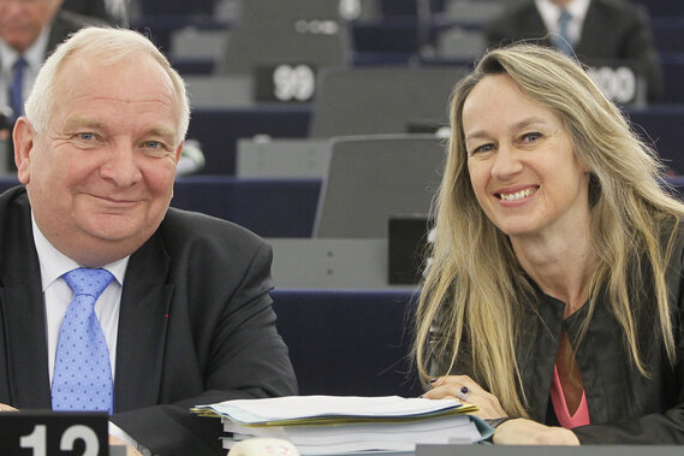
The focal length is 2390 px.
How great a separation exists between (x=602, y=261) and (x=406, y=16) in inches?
414

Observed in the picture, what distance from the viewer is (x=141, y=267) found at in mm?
3649

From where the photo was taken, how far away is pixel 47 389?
3494 millimetres

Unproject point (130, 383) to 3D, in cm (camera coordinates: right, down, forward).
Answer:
(-31, 23, 353)

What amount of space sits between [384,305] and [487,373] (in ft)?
2.49

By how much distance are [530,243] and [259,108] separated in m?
4.45

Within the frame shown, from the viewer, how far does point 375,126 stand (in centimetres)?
742

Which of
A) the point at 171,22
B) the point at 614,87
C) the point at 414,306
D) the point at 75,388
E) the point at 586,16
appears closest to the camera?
the point at 75,388

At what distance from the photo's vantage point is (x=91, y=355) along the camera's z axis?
3.54 metres

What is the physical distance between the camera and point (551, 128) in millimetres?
3741

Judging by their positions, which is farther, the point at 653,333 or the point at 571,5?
the point at 571,5

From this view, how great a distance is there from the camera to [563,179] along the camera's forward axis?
3.75 m

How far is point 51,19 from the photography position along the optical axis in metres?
7.89

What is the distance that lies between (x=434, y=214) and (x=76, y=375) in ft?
4.99

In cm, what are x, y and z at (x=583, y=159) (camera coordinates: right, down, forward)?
(38, -11, 376)

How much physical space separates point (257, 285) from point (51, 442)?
1175mm

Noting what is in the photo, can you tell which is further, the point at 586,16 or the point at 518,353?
the point at 586,16

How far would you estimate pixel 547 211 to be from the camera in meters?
3.73

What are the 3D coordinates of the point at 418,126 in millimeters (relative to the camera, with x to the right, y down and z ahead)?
(205, -269, 6366)

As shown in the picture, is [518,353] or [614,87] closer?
[518,353]

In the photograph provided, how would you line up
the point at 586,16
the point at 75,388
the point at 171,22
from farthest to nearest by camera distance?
1. the point at 171,22
2. the point at 586,16
3. the point at 75,388

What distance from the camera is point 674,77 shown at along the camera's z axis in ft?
35.1

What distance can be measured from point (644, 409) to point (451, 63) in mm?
6464
